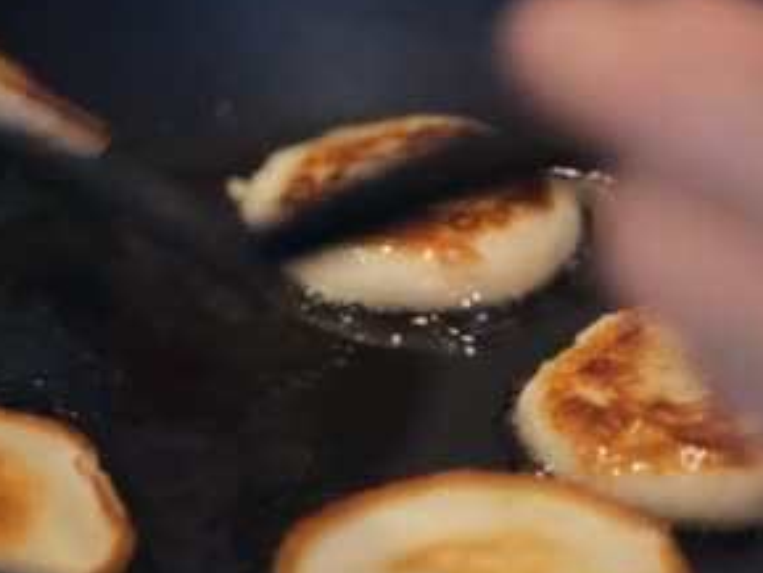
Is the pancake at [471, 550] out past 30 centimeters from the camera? Yes
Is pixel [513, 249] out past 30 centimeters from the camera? Yes
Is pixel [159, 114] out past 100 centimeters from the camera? No
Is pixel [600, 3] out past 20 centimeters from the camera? Yes
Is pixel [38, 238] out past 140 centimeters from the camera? No
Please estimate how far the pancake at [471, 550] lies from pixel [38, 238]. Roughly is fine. I get 16 centimeters.
